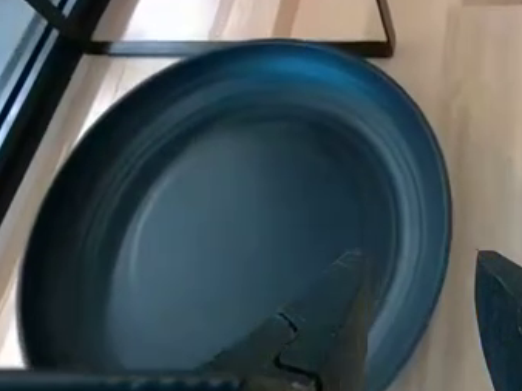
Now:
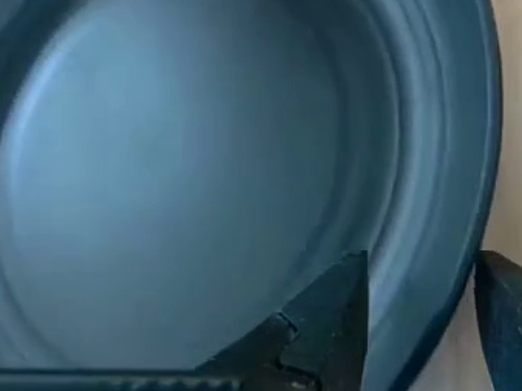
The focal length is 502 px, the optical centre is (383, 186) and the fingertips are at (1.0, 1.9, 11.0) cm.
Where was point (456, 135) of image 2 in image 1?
[427, 246]
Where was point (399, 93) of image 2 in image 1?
[398, 223]
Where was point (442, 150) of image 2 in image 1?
[421, 259]
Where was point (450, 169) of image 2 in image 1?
[425, 270]
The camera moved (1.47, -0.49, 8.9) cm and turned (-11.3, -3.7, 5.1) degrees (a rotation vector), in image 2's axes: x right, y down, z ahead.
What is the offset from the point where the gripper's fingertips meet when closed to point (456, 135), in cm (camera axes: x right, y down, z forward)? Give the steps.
Same point in image 1: (427, 246)
Lens distortion: small
Corrected for the turn = (427, 246) rotated by (11.3, 3.7, -5.1) degrees = (461, 141)
Parallax in y = 141 − 135 = 6 px, too small to triangulate
Estimated depth ≈ 11.6 cm
Right of the camera = (x − centre x) × depth / focal length = (456 − 383) × 11.6 / 502 = 1.7 cm
Down from the camera = (y − centre y) × depth / focal length = (135 − 186) × 11.6 / 502 = -1.2 cm
From the fingertips = (right, down, depth) − fingertips = (1.7, -1.2, 11.6) − (1.0, 1.9, 11.0) = (0.7, -3.1, 0.6) cm
Between the fingers? no
